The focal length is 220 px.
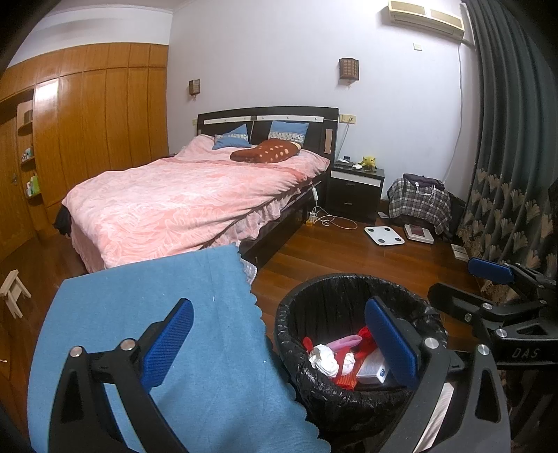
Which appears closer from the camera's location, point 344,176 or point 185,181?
point 185,181

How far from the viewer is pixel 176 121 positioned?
2759mm

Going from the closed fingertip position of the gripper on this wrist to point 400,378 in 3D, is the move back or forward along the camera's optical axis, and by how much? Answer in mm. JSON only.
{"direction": "back", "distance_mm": 63}

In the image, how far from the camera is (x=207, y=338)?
1.101 feet

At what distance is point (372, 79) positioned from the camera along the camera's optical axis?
149.8cm

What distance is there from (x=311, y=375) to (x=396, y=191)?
184.1 centimetres

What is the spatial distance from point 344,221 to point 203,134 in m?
2.024

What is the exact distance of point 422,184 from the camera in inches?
60.64

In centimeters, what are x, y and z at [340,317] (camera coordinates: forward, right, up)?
(46.6, 14.6, -19.0)

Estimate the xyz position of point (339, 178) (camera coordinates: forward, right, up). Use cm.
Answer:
(176.8, 52.4, 52.0)

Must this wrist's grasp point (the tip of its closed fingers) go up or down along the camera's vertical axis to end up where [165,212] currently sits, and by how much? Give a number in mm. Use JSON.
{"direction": "up", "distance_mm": 134}

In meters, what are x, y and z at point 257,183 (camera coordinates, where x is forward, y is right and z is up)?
(1.124, -0.116, 0.290)

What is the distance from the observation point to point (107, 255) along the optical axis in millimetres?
532

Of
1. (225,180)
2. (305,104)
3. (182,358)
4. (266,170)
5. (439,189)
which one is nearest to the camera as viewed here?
(182,358)

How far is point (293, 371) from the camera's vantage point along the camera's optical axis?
0.255 meters

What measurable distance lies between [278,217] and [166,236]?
736mm

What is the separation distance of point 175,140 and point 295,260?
293.9 cm

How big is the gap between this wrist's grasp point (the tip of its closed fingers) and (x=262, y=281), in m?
1.077

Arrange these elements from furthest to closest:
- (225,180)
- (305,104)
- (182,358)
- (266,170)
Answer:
(305,104) > (266,170) > (225,180) > (182,358)

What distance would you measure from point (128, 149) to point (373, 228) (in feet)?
11.083

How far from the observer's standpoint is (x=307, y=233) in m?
1.667

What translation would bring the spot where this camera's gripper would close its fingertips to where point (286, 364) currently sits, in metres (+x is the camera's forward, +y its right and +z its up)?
(0.140, 0.011, -0.148)

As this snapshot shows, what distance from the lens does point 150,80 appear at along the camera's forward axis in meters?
2.189

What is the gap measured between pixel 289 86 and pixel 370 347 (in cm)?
238.7

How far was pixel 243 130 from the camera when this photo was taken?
223.6 centimetres

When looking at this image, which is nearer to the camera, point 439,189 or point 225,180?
point 225,180

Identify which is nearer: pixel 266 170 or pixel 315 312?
pixel 315 312
